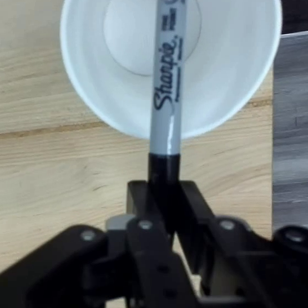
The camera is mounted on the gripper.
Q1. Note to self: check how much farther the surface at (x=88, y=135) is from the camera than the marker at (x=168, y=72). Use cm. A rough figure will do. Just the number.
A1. 13

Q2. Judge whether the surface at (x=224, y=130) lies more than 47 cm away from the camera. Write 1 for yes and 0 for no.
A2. 0

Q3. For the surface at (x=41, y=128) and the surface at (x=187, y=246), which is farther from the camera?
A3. surface at (x=41, y=128)

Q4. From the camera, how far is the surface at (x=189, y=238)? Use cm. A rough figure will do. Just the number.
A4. 15

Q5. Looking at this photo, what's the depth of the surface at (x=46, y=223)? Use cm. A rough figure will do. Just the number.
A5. 31

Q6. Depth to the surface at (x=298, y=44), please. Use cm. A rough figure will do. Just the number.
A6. 114

